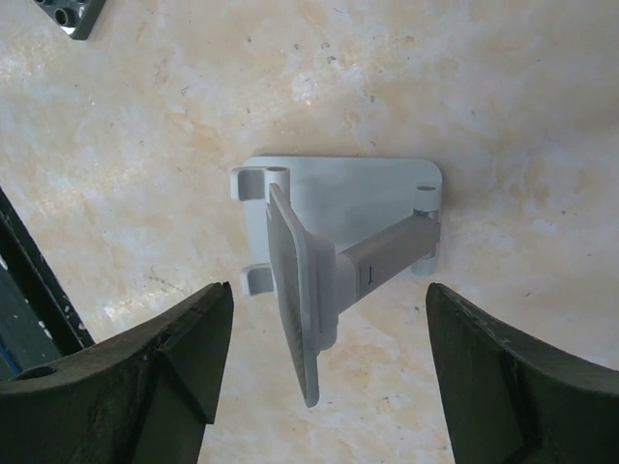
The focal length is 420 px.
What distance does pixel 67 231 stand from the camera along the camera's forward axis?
0.312 metres

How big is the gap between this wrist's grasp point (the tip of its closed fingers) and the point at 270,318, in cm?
14.0

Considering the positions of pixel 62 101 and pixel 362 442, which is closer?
pixel 62 101

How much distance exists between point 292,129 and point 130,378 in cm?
17.3

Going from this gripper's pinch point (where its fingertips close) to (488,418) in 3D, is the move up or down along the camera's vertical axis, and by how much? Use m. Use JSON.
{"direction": "down", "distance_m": 0.018}

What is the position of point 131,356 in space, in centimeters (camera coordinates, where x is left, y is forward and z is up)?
(3.5, 8.4, -2.4)

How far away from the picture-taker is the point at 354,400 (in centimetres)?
28.3

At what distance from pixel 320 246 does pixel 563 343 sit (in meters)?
0.174

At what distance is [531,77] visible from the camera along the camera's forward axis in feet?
0.598

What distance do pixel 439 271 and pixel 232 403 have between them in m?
0.194

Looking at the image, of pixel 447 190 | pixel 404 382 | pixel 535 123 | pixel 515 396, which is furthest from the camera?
pixel 404 382

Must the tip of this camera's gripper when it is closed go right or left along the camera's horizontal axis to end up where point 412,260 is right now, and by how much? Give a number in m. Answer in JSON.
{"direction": "right", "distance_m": 0.040}

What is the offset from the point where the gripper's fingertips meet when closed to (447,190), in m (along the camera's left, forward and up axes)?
(-0.065, 0.064, 0.043)

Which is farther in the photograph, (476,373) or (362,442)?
(362,442)

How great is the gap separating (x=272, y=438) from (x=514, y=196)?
9.86 inches

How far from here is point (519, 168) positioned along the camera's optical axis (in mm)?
197

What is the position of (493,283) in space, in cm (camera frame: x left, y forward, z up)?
(-10.1, 22.2, -2.8)

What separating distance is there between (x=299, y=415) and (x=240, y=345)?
68mm

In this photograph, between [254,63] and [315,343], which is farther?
[254,63]

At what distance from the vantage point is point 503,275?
21.9cm

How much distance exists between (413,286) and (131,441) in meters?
0.185

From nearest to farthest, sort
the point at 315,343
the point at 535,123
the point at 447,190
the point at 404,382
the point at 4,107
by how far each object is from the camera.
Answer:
1. the point at 315,343
2. the point at 535,123
3. the point at 447,190
4. the point at 404,382
5. the point at 4,107

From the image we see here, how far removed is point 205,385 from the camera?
0.121 metres

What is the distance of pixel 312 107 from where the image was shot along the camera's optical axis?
22.0 cm

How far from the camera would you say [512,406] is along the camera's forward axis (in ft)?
0.241

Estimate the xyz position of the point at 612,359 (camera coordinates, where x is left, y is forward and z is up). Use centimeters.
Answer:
(-16.5, 21.5, -6.9)

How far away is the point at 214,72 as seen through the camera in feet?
0.760
